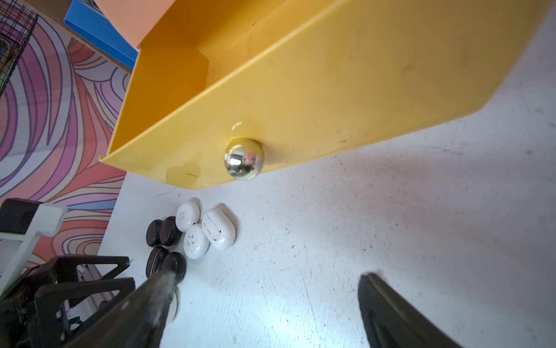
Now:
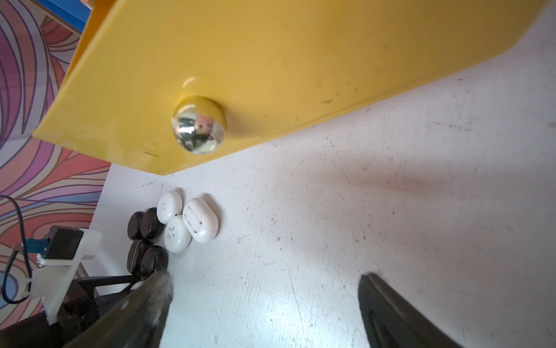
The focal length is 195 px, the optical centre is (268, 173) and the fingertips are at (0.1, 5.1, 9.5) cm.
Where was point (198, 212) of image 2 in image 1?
[217, 222]
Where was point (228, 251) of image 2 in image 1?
[244, 258]
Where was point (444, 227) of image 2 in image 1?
[440, 238]
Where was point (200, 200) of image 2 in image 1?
[218, 210]
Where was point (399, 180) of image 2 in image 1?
[401, 196]
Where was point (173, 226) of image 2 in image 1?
[192, 234]
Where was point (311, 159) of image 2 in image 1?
[321, 174]
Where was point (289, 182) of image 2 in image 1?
[301, 195]
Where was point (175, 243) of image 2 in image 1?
[194, 250]
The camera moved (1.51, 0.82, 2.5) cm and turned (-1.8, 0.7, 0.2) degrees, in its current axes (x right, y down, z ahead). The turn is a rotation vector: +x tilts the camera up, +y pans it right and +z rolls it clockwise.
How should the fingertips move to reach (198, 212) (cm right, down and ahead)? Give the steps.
Match in image 1: (217, 222)
Lens distortion: small
Corrected for the turn = (217, 222) rotated by (1.8, -0.7, -0.2) degrees = (215, 216)
Shift in x = 215 − 198 = 17 px
Pixels from centre = 215 − 268 = -53 px
Depth = (focal length × move right − pixels from centre × move ahead) / shift = (195 × 1.51 − (-53) × 2.5) / 17 = (294.45 − (-132.5)) / 17 = 426.95 / 17 = 25.1 cm
Right of the camera ≈ -9.0 cm
Down from the camera ≈ 4.7 cm
From the fingertips = (right, down, depth) − fingertips = (-9.0, 4.7, 25.1) − (0.1, 5.1, 9.5) = (-9.1, -0.4, 15.6) cm
If I closed now, would that point be between the fingertips? no
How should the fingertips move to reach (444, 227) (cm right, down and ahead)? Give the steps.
Match in image 1: (440, 238)
Lens distortion: small, but non-square pixels can throw off triangulation
Estimated depth ≈ 13.6 cm
Right of the camera ≈ 12.3 cm
Down from the camera ≈ 3.5 cm
From the fingertips = (right, down, depth) − fingertips = (12.3, 3.5, 13.6) − (0.1, 5.1, 9.5) = (12.2, -1.6, 4.1) cm
If I closed now, would that point be between the fingertips? no
